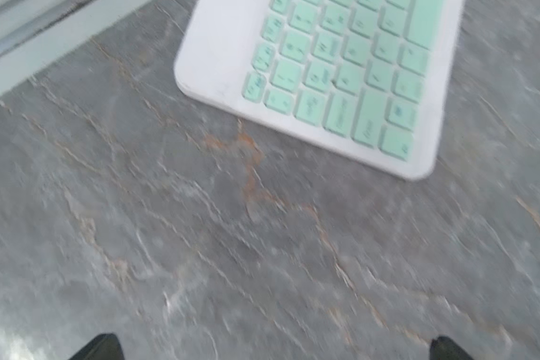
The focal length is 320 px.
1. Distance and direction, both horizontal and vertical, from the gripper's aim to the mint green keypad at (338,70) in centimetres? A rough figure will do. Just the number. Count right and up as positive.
[4, 5]
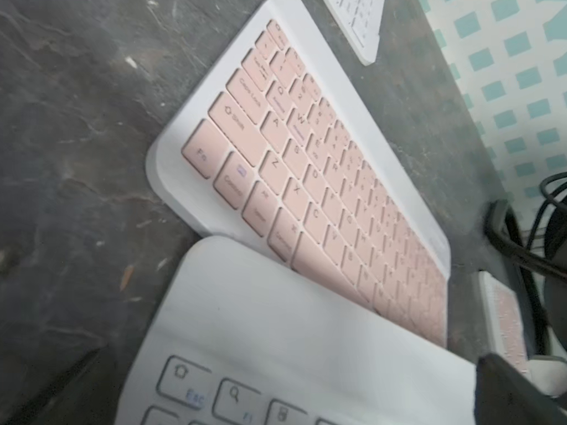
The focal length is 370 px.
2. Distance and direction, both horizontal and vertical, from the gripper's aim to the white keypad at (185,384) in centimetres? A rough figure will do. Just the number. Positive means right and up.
[-3, -2]
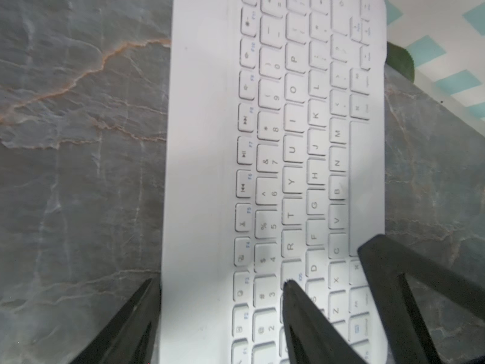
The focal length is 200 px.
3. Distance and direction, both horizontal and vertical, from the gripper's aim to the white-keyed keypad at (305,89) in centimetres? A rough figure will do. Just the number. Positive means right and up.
[5, 8]
